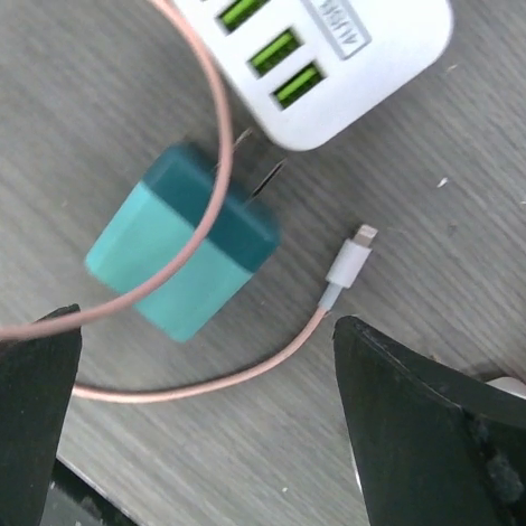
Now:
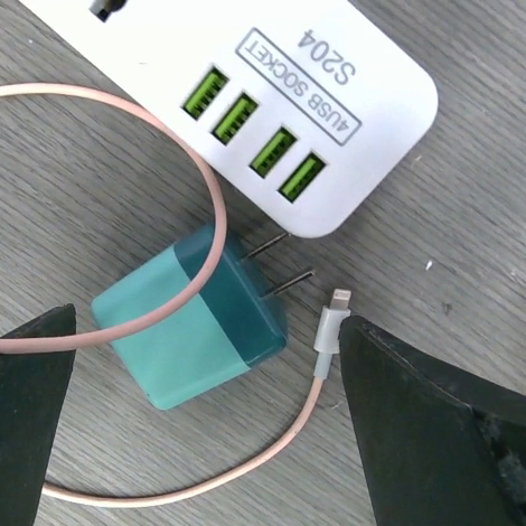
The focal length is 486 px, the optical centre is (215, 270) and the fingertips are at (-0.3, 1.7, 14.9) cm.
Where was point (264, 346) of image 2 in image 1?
[259, 249]
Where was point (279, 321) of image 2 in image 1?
[269, 223]
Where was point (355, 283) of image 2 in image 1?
[365, 191]
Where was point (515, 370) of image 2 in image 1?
[506, 301]
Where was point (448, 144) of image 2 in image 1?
[485, 57]
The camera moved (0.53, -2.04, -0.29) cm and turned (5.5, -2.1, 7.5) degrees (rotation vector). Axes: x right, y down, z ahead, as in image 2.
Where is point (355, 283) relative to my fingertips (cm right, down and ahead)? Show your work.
In image 1: (365, 191)
Lens distortion: small
Without the rotation = (365, 191) rotated by (-5.5, 2.1, -7.5) degrees = (374, 218)
Shift in y = 218 - 283 = -65 px
Pixels from centre = 218 - 270 = -52 px
Depth = (focal length * move down - pixels from centre * move ahead) / shift = (486 * (-2.04) - (-52) * (-0.29)) / (-65) = (-991.44 - 15.08) / (-65) = -1006.52 / (-65) = 15.5 cm
Right of the camera = (x - centre x) * depth / focal length = (355 - 215) * 15.5 / 486 = 4.5 cm
Down from the camera = (y - centre y) * depth / focal length = (283 - 270) * 15.5 / 486 = 0.4 cm
From the fingertips = (right, down, depth) - fingertips = (4.5, 0.4, 15.5) - (-0.3, 1.7, 14.9) = (4.8, -1.3, 0.6) cm
Between the fingers? maybe
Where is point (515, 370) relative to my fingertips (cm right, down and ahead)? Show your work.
In image 1: (506, 301)
Lens distortion: small
Without the rotation = (506, 301) rotated by (-5.5, 2.1, -7.5) degrees = (538, 309)
Shift in y = 309 - 370 = -61 px
Pixels from centre = 309 - 270 = 39 px
Depth = (focal length * move down - pixels from centre * move ahead) / shift = (486 * (-2.04) - 39 * (-0.29)) / (-61) = (-991.44 - (-11.31)) / (-61) = -980.13 / (-61) = 16.1 cm
Right of the camera ≈ 10.1 cm
Down from the camera ≈ 3.4 cm
From the fingertips = (right, down, depth) - fingertips = (10.1, 3.4, 16.1) - (-0.3, 1.7, 14.9) = (10.4, 1.7, 1.2) cm
Between the fingers? no
